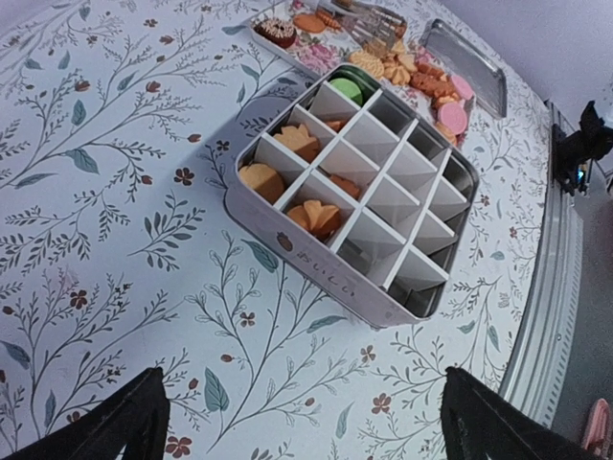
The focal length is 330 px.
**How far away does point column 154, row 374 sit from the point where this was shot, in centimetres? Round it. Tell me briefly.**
Point column 154, row 374 is at a depth of 9 centimetres.

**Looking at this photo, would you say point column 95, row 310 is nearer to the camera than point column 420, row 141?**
yes

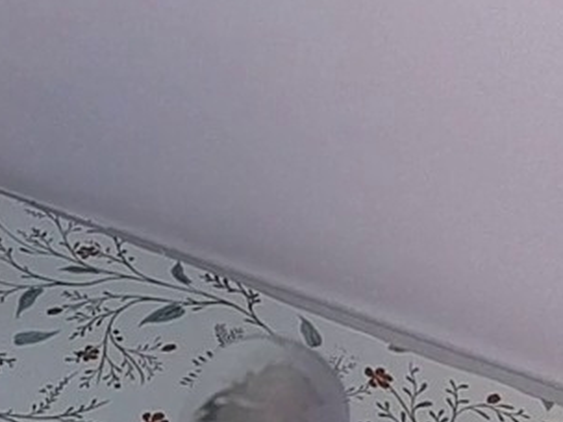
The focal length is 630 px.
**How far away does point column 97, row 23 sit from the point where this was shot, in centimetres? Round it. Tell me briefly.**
Point column 97, row 23 is at a depth of 44 centimetres.

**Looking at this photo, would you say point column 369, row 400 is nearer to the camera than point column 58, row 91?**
yes

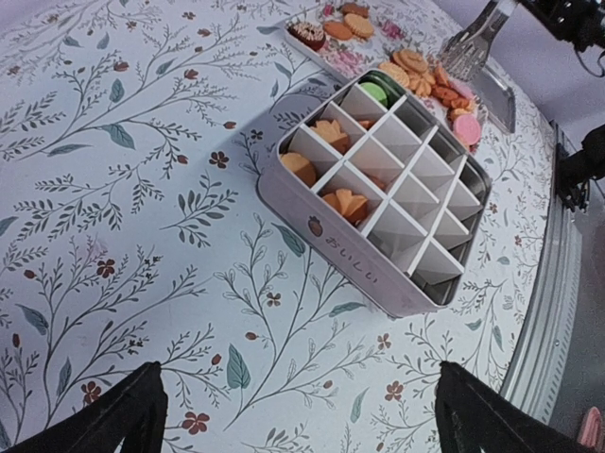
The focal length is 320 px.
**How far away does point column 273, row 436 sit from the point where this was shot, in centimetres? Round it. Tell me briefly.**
Point column 273, row 436 is at a depth of 20 centimetres.

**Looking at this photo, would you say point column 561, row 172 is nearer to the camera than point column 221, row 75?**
no

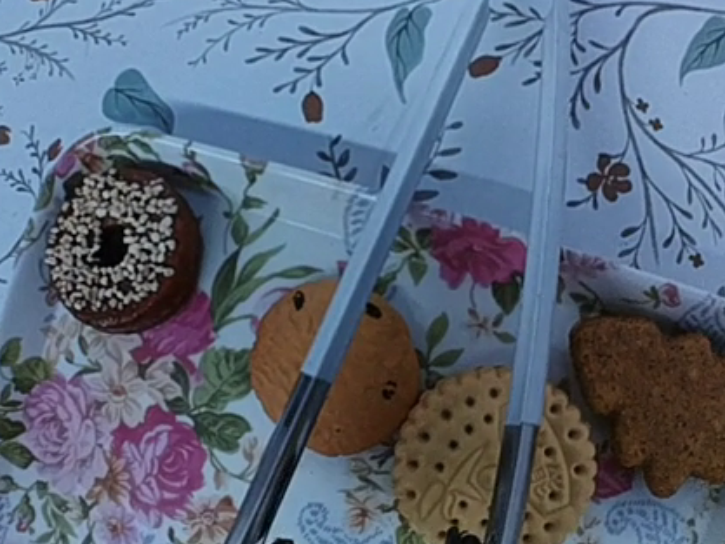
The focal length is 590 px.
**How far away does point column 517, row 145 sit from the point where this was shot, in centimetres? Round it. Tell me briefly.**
Point column 517, row 145 is at a depth of 15 centimetres.

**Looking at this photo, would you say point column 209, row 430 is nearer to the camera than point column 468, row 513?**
no

